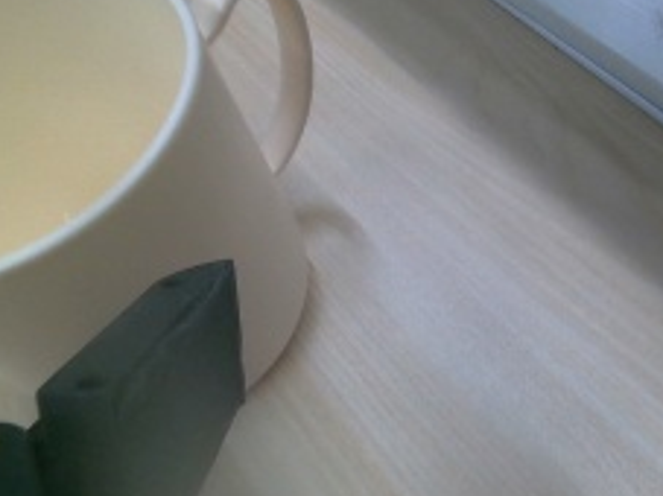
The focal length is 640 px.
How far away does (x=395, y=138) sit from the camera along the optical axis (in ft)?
0.724

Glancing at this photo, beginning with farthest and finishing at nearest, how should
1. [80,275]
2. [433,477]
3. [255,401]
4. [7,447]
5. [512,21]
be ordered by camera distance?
1. [512,21]
2. [255,401]
3. [433,477]
4. [80,275]
5. [7,447]

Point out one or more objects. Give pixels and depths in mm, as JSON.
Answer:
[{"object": "mug", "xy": [33, 156], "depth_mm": 178}]

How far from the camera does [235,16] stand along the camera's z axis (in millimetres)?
269

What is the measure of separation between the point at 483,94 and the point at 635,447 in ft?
0.423

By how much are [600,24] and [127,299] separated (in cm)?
17.8

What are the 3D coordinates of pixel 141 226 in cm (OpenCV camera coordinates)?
(-3.2, -0.4, 11.5)

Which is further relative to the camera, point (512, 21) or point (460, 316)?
point (512, 21)

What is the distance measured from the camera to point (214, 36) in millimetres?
151

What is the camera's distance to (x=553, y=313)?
17.8cm

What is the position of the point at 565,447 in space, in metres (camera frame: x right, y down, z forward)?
(0.061, 0.053, 0.160)

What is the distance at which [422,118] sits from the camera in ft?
0.731

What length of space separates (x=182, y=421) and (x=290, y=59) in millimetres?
123

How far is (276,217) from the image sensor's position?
0.164 m

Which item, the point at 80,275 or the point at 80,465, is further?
the point at 80,275

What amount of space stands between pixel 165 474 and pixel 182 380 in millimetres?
11

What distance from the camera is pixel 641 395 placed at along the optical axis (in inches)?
6.36

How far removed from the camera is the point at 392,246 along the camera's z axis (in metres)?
0.200
